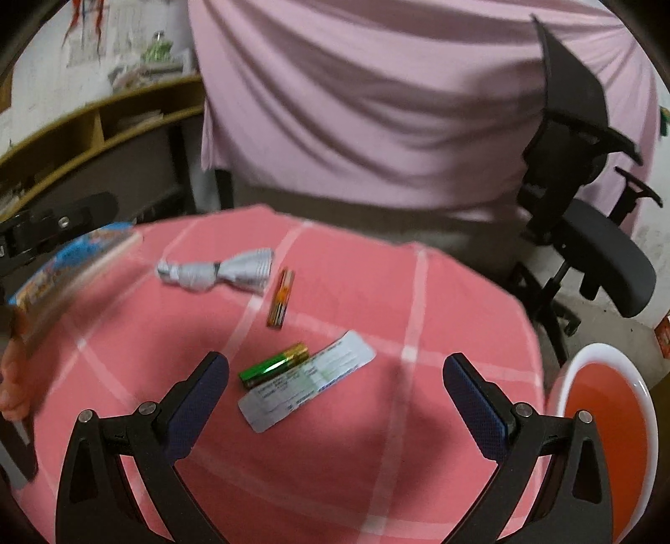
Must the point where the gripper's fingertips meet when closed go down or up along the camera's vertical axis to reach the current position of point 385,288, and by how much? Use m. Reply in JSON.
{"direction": "up", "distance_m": 0.030}

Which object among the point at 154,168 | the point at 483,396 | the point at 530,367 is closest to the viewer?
the point at 483,396

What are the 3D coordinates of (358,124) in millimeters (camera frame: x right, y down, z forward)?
(82, -493, 712)

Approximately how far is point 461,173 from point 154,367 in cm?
90.2

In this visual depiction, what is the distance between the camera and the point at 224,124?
747mm

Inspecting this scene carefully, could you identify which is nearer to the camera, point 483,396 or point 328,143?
point 483,396

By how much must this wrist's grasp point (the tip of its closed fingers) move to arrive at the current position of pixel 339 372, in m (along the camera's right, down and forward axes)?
(0.003, 0.015, 0.006)

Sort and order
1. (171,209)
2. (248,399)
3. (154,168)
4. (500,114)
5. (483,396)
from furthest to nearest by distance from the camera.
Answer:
1. (171,209)
2. (154,168)
3. (500,114)
4. (248,399)
5. (483,396)

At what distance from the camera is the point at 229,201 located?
112.3 cm

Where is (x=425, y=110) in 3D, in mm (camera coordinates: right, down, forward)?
(283, -514, 621)

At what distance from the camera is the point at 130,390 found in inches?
4.10

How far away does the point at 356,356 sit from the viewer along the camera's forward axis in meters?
0.143

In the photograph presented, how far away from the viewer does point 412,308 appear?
0.546 ft

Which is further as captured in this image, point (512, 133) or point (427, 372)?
point (512, 133)

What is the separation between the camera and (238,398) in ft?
0.390

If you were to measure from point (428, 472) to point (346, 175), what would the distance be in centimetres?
86.5

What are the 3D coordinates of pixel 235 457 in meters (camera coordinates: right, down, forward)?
(-0.046, 0.084, 0.094)

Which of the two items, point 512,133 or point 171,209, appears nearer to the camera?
point 512,133

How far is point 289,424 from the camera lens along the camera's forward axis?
0.111 metres

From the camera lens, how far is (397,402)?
0.123 m

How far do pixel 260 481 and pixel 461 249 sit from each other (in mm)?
1072

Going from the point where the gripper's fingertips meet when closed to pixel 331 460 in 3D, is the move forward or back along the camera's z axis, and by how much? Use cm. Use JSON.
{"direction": "back", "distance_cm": 3.1}

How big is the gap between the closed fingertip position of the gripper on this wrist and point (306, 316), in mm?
39

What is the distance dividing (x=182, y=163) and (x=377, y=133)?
96.2 cm

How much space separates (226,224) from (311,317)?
0.429ft

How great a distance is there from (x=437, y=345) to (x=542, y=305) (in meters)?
0.742

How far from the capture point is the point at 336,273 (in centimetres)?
18.5
